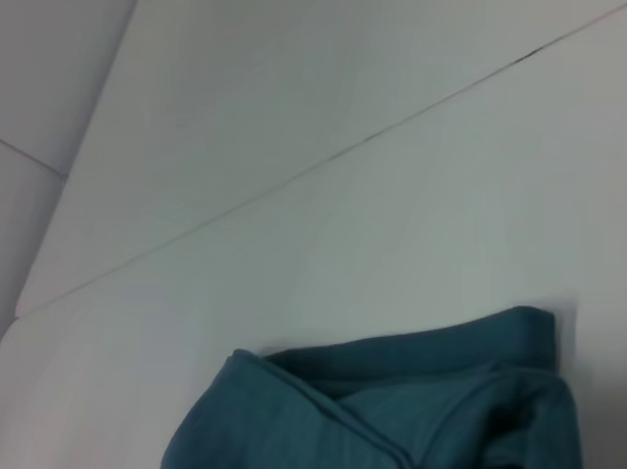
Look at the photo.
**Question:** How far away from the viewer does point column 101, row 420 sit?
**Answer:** 0.574 m

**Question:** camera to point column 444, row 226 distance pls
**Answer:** 0.380 m

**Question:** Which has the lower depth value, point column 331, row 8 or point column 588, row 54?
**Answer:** Point column 588, row 54

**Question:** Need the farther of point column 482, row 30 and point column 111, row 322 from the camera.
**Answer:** Point column 111, row 322

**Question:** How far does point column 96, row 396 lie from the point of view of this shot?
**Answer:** 0.604 m

